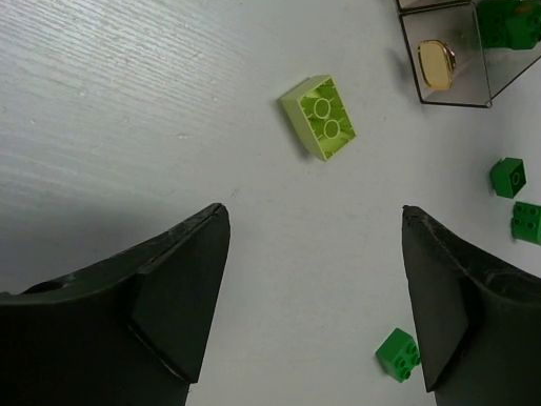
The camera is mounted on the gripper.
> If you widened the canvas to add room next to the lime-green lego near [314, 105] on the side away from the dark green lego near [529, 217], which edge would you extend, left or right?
Left
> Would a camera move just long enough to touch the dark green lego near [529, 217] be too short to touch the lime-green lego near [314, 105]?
No
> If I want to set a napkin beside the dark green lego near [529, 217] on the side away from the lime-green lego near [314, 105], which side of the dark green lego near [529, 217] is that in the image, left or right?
Right
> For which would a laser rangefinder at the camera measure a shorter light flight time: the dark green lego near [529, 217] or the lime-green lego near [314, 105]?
The lime-green lego
